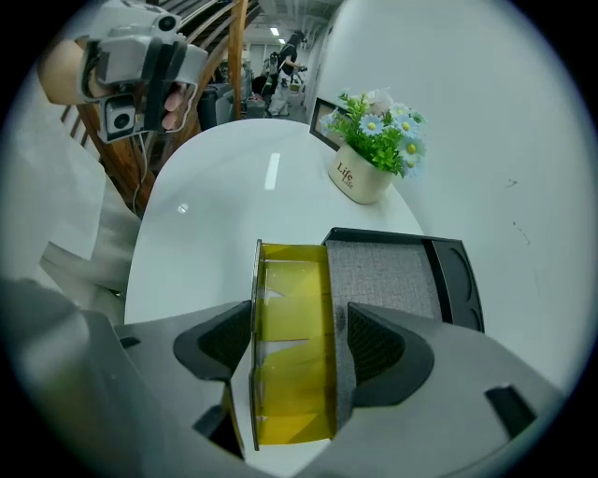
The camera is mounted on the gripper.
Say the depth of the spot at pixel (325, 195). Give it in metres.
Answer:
0.255 m
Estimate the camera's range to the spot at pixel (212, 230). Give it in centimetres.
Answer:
18.5 cm
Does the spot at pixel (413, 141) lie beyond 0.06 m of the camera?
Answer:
yes
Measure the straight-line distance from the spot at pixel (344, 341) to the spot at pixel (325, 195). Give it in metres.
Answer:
0.228 m
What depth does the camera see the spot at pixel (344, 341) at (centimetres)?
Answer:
10.1 cm
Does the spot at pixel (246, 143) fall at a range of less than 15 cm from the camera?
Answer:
no
